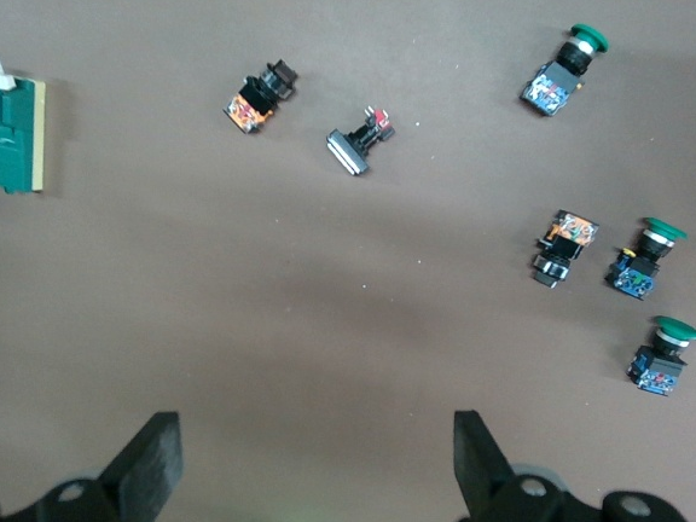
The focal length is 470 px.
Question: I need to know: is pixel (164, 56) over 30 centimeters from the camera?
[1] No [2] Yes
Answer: [2] Yes

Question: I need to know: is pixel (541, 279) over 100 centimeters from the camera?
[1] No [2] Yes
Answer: [1] No

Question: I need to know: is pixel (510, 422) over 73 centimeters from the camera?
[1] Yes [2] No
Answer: [2] No

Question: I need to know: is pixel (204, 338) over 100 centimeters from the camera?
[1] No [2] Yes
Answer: [1] No

